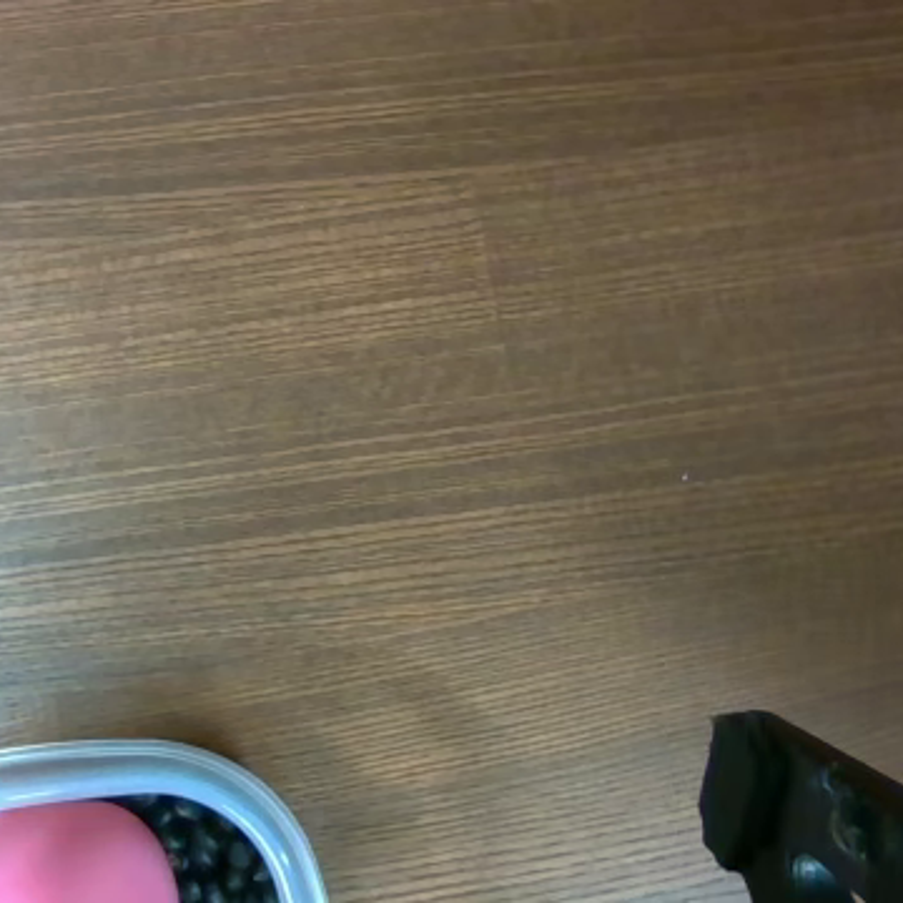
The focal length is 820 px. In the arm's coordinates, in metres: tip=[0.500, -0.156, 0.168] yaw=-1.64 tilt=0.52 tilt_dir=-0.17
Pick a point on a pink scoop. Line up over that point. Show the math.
Pink scoop: at (61, 851)
Going straight down, the gripper lands at: (305, 600)
Error right in the picture ≈ -0.061 m
Error up in the picture ≈ -0.056 m
Picture right, in the arm's axes = (cos(yaw), sin(yaw)) = (cos(-1.64), sin(-1.64)) = (-0.069, -0.998)
Picture up, in the arm's axes = (-sin(yaw), cos(yaw)) = (0.998, -0.069)
Move = error right × picture right + error up × picture up = -0.061 × (-0.069, -0.998) + (-0.056) × (0.998, -0.069) = (-0.052, 0.065) m
Goal = tip + move = (0.500, -0.156) + (-0.052, 0.065) = (0.448, -0.091) m
Length of the move = √((-0.052)² + 0.065²) = 0.083 m
Lined up already (within 0.02 m)? 0.083 ≥ 0.02, so no
